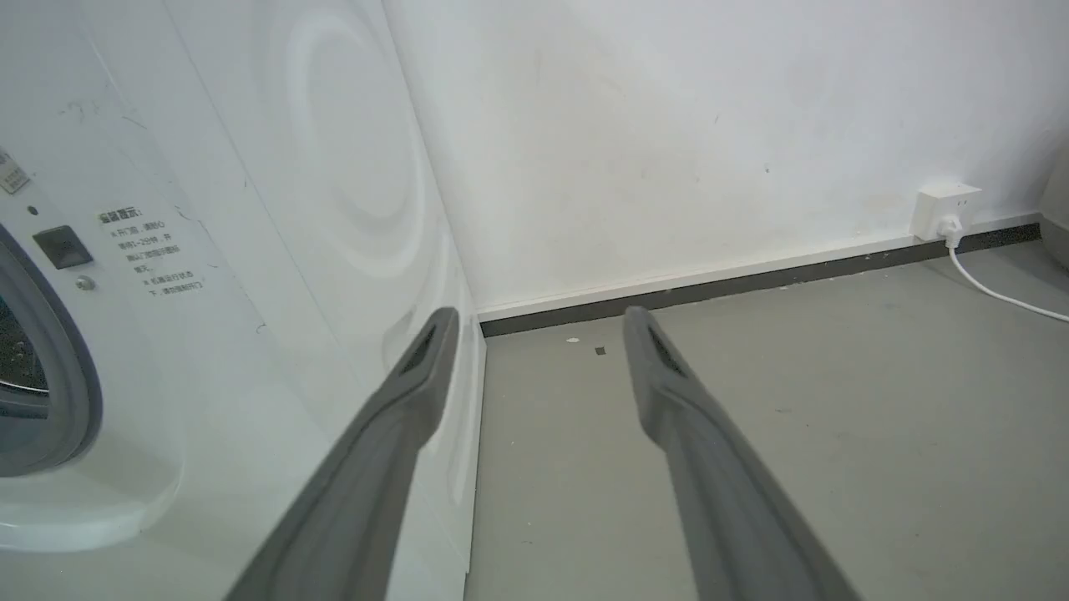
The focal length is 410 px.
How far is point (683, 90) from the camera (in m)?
0.639
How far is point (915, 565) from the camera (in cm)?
40.8
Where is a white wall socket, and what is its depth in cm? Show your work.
Position in the image: (944, 199)
Edges: (916, 205), (973, 219)
Size in the image = sqrt((973 - 916)^2 + (219 - 205)^2) = 59 px
True size: about 10.5 cm
Depth = focal length * true size / size in the image = 410 * 10.5 / 59 = 73.0 cm
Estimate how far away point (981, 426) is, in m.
0.513
